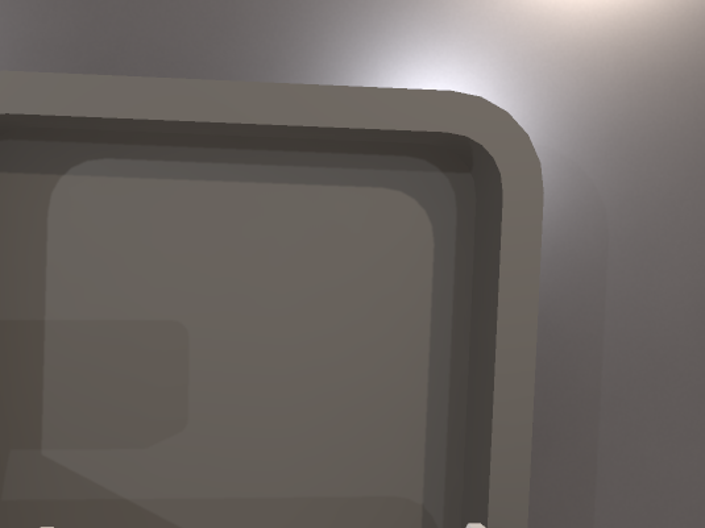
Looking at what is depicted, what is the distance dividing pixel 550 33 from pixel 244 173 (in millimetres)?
73

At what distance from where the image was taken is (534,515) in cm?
18.2

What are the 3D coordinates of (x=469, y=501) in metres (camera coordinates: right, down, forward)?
(0.024, 0.050, 0.171)

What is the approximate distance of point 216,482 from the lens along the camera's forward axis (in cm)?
16.9

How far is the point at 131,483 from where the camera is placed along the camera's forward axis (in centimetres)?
16.7

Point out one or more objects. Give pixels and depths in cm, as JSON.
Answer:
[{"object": "tray", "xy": [212, 331], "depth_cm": 16.8}]

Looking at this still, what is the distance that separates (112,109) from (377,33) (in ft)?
0.199

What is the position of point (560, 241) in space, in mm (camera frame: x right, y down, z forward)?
(45, -5, 181)

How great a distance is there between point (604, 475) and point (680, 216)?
6.0 centimetres

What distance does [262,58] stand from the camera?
0.561 feet

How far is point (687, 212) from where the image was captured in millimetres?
184

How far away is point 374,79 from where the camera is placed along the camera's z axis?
17.4cm

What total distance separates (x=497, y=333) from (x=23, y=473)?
0.103 metres

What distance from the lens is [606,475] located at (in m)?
0.184

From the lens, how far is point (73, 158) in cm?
16.3
